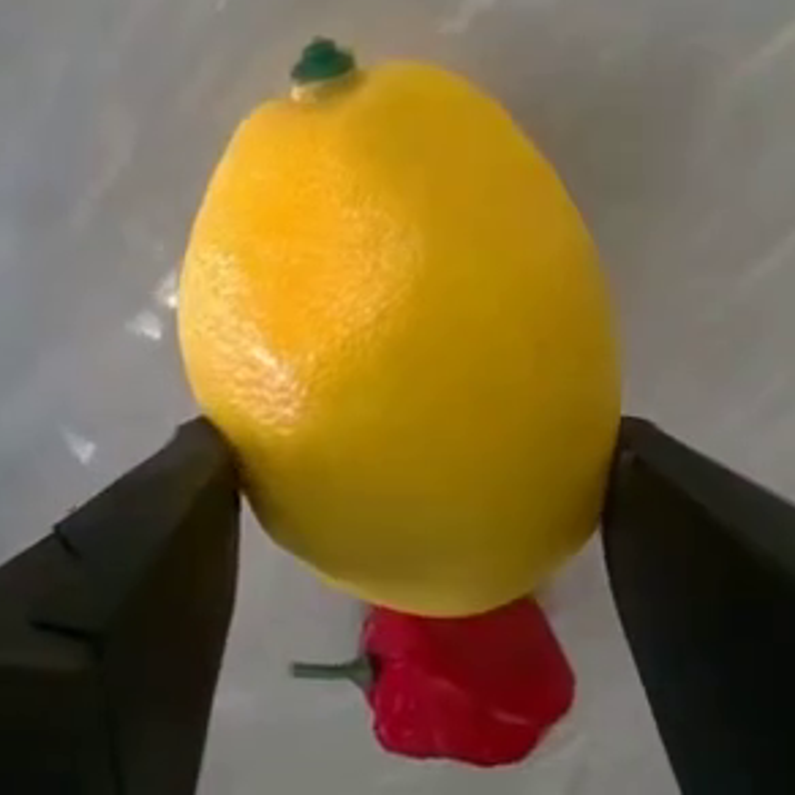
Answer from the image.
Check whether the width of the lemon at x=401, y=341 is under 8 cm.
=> yes
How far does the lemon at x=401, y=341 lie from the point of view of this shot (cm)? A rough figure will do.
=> Roughly 9 cm from the viewpoint.
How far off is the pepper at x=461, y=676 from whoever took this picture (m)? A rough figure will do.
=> It's roughly 0.14 m from the lens.
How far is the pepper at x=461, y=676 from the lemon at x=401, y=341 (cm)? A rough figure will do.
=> Around 8 cm.
